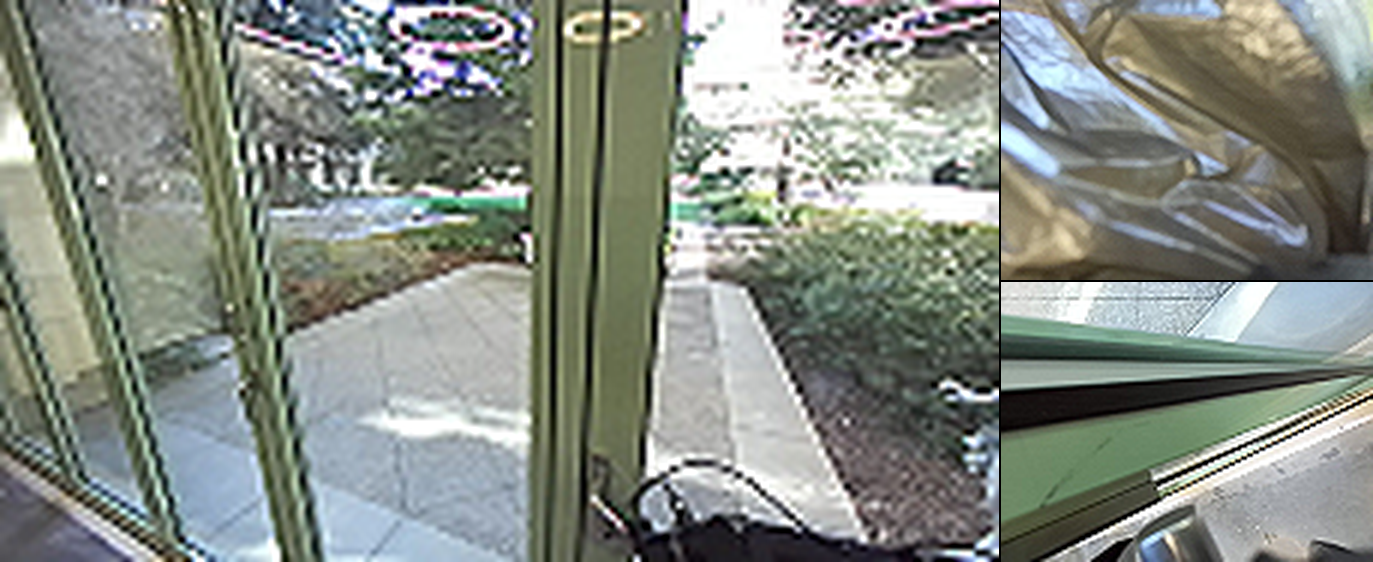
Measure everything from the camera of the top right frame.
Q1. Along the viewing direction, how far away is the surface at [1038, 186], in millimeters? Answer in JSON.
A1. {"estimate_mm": 88}

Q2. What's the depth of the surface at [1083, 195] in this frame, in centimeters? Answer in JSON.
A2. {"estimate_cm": 9.3}

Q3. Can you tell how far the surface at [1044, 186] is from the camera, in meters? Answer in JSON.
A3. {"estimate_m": 0.089}

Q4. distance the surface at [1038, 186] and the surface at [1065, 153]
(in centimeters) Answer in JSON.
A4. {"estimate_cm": 1.6}

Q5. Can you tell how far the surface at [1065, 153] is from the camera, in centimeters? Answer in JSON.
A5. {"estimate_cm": 10.0}

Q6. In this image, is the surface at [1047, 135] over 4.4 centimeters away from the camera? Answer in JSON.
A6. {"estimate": true}

